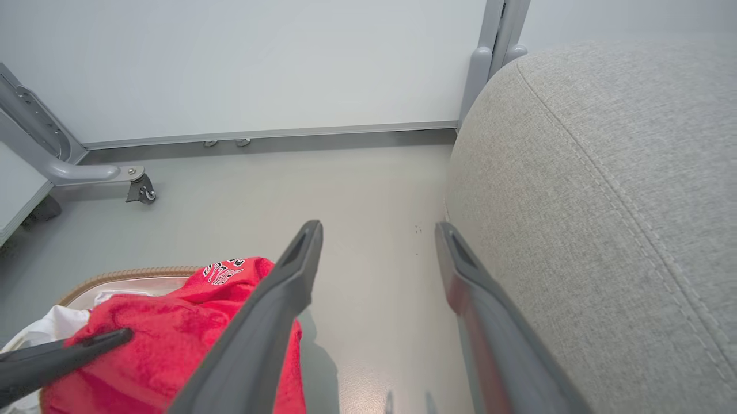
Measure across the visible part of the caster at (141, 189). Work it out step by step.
Physical size ≈ 6.5 cm
Endpoints: (140, 201), (143, 173)
Size in pixels = sqrt((143 - 140)^2 + (201 - 173)^2) = 28 px
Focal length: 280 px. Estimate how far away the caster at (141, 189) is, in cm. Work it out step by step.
Distance from the camera = focal length * physical size / size in pixels = 280 * 6.5 / 28 = 65.0 cm
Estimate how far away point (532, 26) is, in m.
0.515
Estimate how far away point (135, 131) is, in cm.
68.5
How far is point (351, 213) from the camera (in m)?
0.618
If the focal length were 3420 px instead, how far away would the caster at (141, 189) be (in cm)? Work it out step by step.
Distance from the camera = focal length * physical size / size in pixels = 3420 * 6.5 / 28 = 793.9 cm
